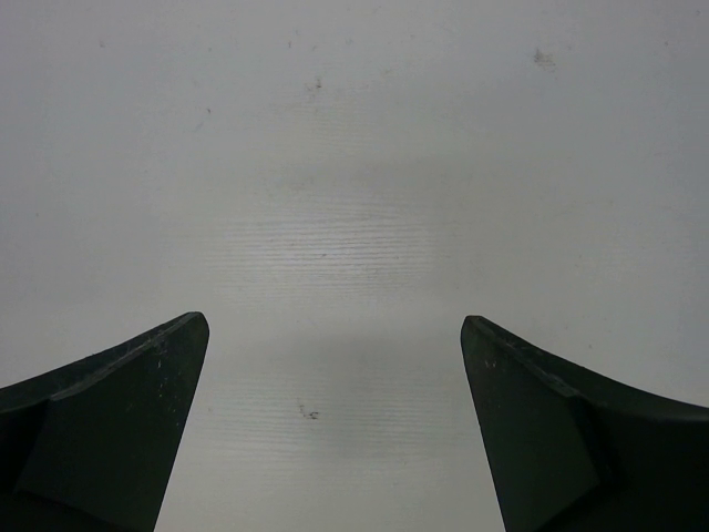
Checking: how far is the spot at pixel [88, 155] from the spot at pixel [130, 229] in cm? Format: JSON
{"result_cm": 7.4}
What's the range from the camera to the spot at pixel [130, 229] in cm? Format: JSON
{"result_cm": 35.8}
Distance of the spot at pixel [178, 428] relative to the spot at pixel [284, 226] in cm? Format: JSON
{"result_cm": 24.5}
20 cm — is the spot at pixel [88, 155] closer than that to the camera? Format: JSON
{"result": false}
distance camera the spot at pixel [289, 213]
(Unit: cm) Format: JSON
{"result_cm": 35.8}
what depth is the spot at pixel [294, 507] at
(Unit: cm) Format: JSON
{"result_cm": 34.3}
